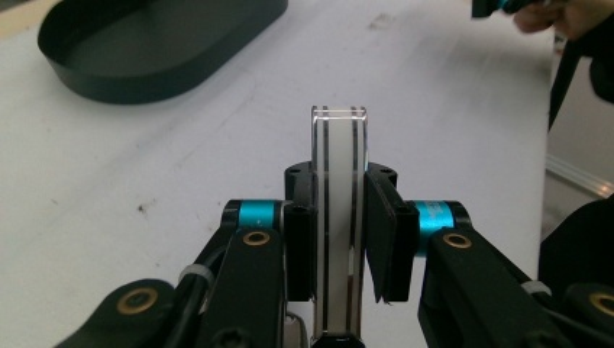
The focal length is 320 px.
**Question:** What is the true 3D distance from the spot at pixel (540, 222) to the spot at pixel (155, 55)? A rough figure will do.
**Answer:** About 37 centimetres, straight-line.

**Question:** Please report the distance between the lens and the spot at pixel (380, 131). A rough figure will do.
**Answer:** Approximately 28 centimetres.

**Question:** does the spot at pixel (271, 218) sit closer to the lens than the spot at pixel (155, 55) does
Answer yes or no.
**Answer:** yes

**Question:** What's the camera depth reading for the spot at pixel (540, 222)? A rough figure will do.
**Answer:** Somewhere near 25 centimetres.

